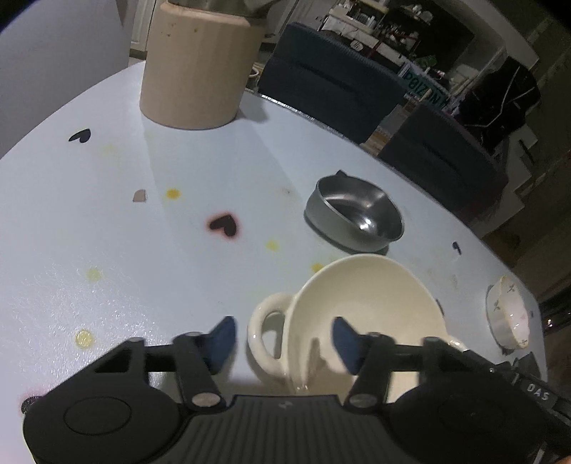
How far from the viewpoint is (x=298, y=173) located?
1.116 feet

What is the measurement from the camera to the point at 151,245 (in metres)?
0.218

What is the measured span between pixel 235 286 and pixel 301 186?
0.164m

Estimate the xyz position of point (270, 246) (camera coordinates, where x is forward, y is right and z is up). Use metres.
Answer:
(0.268, -0.015, 0.015)

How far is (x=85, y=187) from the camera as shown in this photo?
21.1cm

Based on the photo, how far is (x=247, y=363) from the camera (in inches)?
8.10

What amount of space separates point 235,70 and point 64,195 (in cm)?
23.6

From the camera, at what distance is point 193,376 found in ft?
0.234

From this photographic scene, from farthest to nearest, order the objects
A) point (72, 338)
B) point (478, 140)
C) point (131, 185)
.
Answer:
point (478, 140), point (131, 185), point (72, 338)

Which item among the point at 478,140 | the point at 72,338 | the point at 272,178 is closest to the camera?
the point at 72,338

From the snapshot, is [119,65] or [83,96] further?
[119,65]

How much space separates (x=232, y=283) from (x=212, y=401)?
0.579 feet

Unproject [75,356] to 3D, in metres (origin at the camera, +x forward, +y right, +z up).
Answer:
(0.149, -0.162, -0.074)

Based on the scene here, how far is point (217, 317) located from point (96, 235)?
136 mm

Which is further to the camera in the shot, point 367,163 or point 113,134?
point 367,163

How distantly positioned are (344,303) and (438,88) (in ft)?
6.465

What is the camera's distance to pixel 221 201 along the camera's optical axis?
0.270 m

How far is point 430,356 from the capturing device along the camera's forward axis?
79 millimetres

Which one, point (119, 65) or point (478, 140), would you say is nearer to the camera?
point (119, 65)

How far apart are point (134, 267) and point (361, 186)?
27.0 centimetres

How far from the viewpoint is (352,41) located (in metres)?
1.338

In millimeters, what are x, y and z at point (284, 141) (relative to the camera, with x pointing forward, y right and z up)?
(364, 0, 175)

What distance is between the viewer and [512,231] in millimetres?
2266
